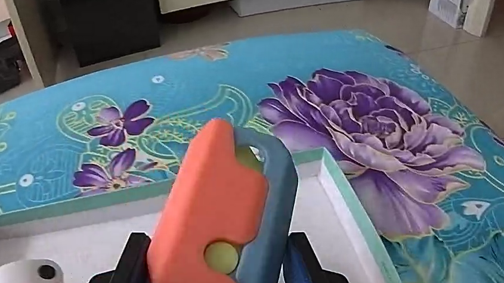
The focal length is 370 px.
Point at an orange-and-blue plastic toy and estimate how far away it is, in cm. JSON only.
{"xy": [217, 248], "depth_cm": 10.6}
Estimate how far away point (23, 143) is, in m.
0.347
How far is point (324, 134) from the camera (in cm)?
32.0
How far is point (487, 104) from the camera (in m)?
1.006
